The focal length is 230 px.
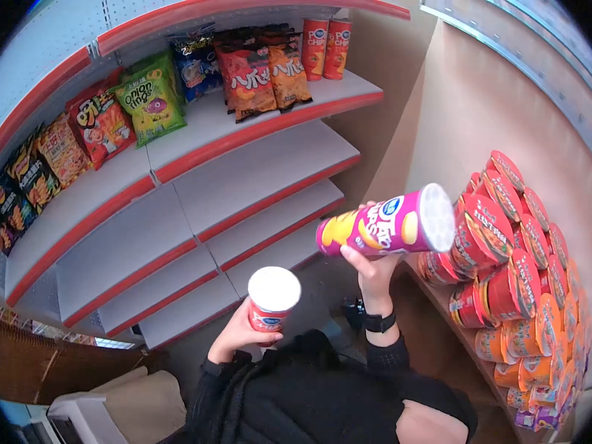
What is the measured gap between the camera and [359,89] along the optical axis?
553 mm

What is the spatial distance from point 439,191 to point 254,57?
0.416 metres

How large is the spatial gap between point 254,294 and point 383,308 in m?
0.201

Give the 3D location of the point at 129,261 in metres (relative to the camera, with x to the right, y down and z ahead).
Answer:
(-0.575, 0.130, 0.624)

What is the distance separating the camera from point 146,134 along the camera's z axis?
1.308 feet

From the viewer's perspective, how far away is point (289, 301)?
28.8cm

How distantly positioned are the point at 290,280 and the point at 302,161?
536 millimetres

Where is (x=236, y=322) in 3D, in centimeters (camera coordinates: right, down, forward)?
(-10.2, 17.2, 35.6)

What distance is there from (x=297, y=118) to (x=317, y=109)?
6.0cm

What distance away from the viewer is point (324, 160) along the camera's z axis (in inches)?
30.78

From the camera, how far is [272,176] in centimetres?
73.0

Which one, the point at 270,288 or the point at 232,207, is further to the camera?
the point at 232,207

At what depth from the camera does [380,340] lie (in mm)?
326

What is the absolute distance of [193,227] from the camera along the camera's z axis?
0.663 meters

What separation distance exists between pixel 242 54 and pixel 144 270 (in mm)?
671

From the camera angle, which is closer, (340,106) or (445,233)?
(445,233)

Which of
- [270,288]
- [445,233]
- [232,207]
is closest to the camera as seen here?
[445,233]

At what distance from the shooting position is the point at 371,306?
1.081 ft

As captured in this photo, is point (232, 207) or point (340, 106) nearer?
point (340, 106)

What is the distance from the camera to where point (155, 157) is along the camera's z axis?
0.407m

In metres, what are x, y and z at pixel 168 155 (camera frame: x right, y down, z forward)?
(-0.268, -0.142, 0.411)

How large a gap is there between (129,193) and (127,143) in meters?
0.151

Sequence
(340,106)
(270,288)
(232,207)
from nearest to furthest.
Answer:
(270,288) → (340,106) → (232,207)
